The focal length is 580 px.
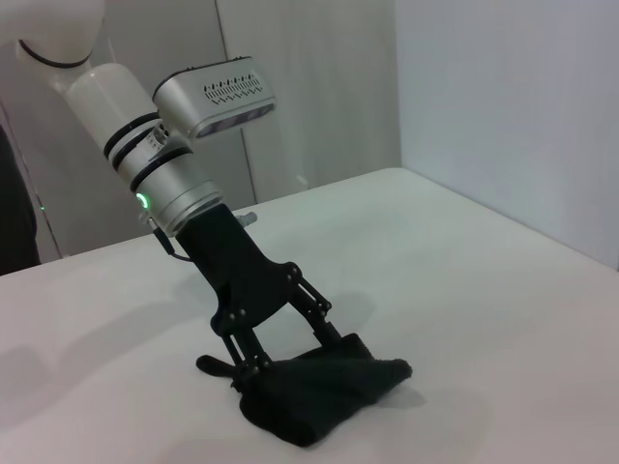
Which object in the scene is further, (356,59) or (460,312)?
(356,59)

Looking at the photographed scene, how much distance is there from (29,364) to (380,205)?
0.446 meters

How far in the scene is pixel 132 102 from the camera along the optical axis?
1.388ft

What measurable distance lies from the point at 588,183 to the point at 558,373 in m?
0.210

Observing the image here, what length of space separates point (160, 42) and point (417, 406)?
172.5 cm

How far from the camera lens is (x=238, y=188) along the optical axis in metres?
2.209

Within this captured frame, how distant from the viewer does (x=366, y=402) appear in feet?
1.448

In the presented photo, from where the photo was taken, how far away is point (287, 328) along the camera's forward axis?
1.793ft

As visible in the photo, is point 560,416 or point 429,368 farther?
point 429,368

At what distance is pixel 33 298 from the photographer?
2.121 ft

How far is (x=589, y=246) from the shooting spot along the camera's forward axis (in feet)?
1.954

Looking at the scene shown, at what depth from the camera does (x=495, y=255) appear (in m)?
0.625

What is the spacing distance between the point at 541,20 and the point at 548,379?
1.117ft

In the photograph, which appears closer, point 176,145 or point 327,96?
point 176,145

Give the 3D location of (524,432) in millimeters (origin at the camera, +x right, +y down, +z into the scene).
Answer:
(144, 137, 408)

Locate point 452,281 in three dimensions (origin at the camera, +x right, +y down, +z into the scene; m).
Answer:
(0.137, 0.048, 0.590)

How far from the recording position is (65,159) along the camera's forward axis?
73.00 inches
